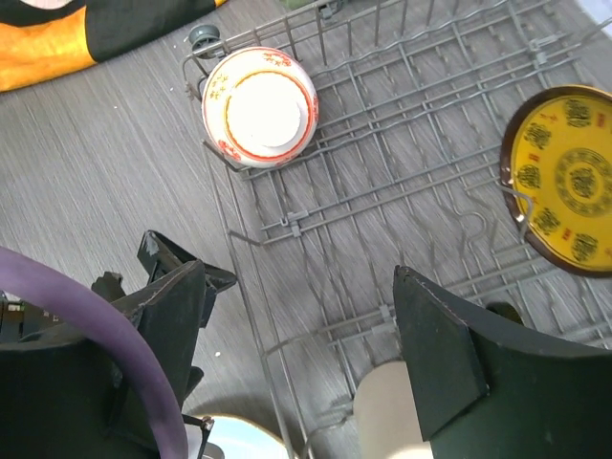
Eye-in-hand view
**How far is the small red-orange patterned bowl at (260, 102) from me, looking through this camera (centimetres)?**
31.0 cm

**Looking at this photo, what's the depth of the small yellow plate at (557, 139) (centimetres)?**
30.1 cm

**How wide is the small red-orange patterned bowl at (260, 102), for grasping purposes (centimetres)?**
10.5 cm

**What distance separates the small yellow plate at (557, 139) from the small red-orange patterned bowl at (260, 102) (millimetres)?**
245 mm

